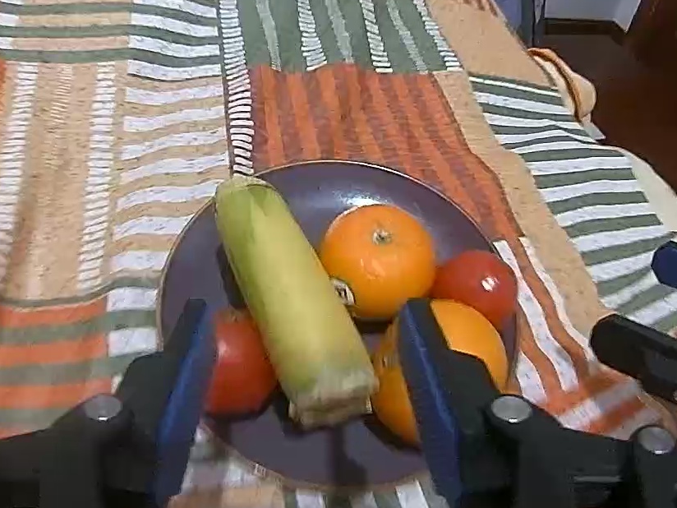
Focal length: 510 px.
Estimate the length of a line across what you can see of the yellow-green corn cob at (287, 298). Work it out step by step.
Actual size ~ 3.5 cm
Edges: (251, 314), (330, 281)
Size in pixels = sqrt((330 - 251)**2 + (314 - 281)**2) = 86 px
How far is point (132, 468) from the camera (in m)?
0.063
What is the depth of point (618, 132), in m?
1.524
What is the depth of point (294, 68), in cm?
39.8
